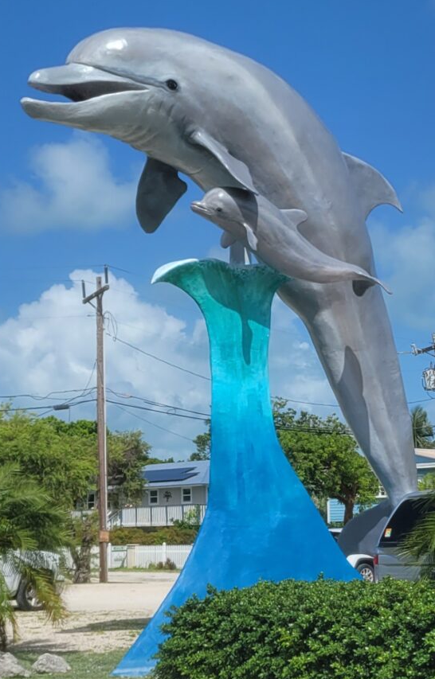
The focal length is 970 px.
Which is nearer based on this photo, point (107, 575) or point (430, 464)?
point (107, 575)

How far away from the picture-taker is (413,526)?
10.2 metres

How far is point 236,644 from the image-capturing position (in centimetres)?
757

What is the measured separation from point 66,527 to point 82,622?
4.46 m

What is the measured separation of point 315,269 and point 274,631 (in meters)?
4.15

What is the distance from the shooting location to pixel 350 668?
6.74 m

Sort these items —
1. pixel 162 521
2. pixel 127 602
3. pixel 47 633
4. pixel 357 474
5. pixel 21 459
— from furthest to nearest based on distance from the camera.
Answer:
pixel 162 521 → pixel 357 474 → pixel 21 459 → pixel 127 602 → pixel 47 633

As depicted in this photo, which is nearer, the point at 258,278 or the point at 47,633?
the point at 258,278

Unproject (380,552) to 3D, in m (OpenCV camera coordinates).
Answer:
(1.80, 2.35, 10.75)

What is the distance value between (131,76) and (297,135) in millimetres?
2037

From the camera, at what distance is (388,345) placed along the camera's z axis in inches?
464

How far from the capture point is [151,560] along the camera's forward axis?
37.3 m

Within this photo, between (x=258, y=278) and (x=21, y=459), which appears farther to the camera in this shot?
(x=21, y=459)

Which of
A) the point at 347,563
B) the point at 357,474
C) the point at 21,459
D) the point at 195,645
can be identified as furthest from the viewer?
the point at 357,474

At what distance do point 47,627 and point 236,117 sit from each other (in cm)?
920

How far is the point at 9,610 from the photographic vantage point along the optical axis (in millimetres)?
10830

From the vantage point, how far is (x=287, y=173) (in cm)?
1071

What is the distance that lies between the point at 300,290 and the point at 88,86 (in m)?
3.36

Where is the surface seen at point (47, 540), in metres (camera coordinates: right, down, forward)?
(-2.00, 2.36, 11.46)

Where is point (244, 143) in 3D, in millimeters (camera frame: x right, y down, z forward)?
(298, -2122, 10436)

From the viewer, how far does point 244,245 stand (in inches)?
430

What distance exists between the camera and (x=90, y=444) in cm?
4287

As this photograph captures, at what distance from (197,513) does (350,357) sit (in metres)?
34.8
